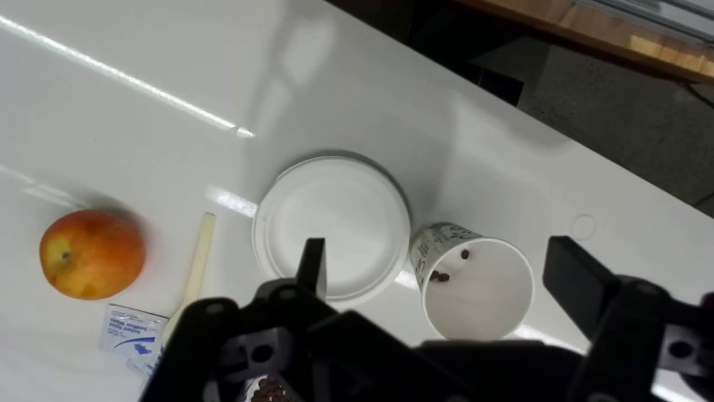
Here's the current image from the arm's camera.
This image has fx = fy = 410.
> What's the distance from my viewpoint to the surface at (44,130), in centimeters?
36.0 cm
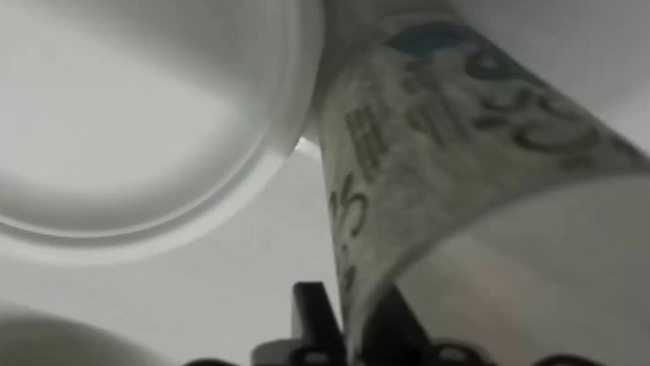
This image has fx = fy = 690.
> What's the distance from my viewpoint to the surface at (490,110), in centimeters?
16.3 cm
